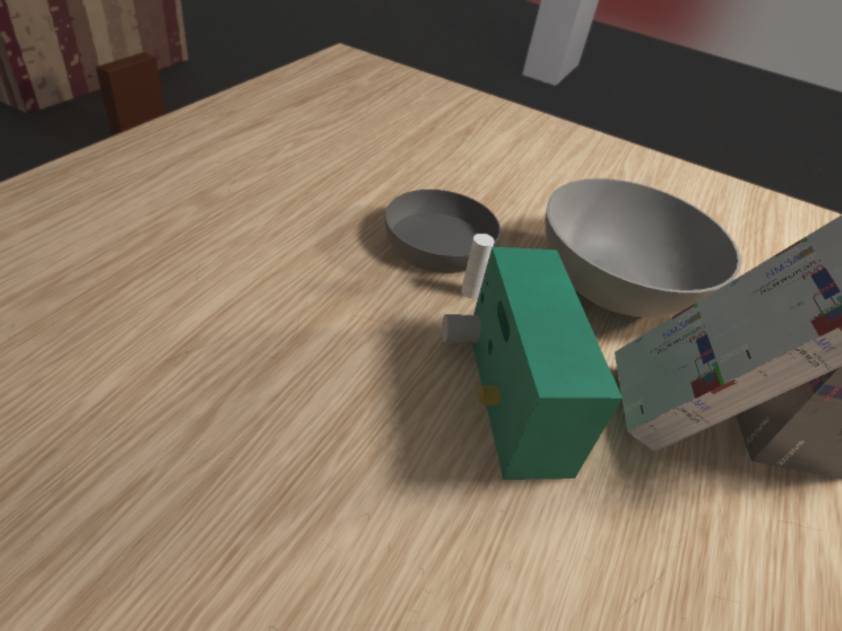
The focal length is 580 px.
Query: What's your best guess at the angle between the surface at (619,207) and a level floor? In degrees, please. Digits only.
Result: 66
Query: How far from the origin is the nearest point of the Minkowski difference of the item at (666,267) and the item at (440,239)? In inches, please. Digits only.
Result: 2
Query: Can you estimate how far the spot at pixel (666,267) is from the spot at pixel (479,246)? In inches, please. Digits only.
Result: 9
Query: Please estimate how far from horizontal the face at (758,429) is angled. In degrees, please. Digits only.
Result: 90
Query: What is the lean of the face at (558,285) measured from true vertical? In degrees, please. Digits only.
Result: 90
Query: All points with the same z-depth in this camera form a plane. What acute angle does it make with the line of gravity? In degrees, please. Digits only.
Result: 42
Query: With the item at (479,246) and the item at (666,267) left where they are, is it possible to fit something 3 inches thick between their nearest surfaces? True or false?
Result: false
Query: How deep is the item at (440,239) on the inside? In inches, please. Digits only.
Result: 1
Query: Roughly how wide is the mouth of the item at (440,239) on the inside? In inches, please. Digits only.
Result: 5
